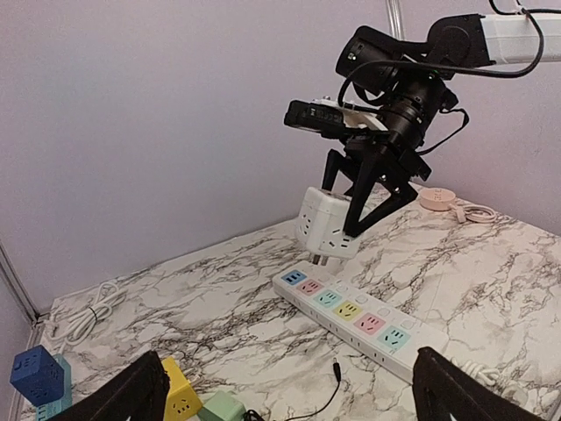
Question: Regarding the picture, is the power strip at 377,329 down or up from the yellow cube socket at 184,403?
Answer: Up.

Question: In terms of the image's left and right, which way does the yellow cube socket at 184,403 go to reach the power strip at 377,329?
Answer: Right.

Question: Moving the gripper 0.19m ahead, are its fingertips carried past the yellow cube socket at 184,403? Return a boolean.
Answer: True

